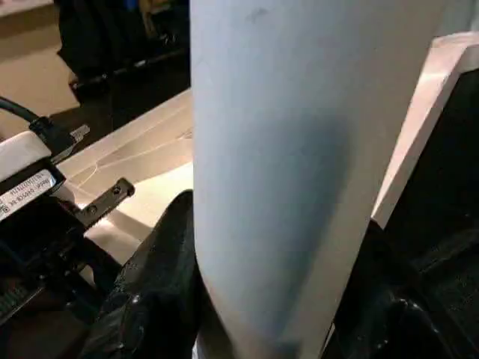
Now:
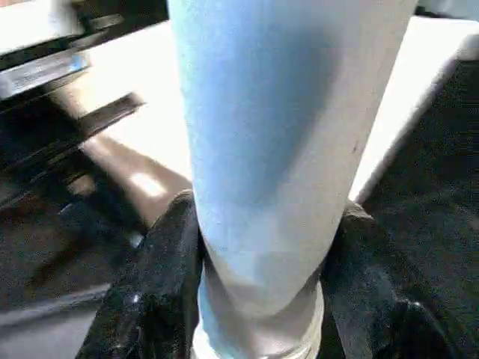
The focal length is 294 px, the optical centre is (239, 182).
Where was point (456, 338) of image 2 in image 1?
on the gripper
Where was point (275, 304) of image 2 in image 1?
out of view
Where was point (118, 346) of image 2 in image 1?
on the gripper
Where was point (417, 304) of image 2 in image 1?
on the gripper
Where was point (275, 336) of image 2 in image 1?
out of view
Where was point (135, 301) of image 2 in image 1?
on the gripper
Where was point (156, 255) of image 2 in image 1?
on the gripper
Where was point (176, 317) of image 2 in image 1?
on the gripper
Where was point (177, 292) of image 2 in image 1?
on the gripper
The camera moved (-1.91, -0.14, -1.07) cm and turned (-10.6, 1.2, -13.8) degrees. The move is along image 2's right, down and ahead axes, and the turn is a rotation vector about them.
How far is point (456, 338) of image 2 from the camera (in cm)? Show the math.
Match in image 1: it moves with the camera, so can't triangulate
Depth by eye ≈ 5.4 cm
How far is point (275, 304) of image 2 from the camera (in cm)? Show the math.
Match in image 1: out of view, so can't triangulate
Depth by eye ≈ 8.7 cm
